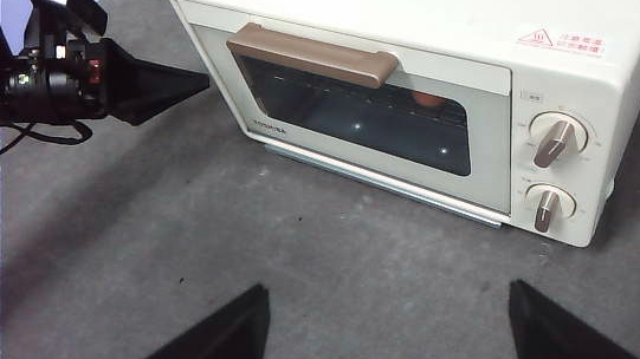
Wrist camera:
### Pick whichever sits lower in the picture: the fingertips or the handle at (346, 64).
the fingertips

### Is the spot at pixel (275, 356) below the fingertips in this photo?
yes

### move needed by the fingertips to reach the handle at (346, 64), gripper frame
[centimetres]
left: 2.9 centimetres, up: 1.0 centimetres, forward: 25.9 centimetres

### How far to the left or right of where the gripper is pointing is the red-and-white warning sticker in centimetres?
right: 9.7 centimetres

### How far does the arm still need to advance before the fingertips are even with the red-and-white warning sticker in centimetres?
22.8 centimetres

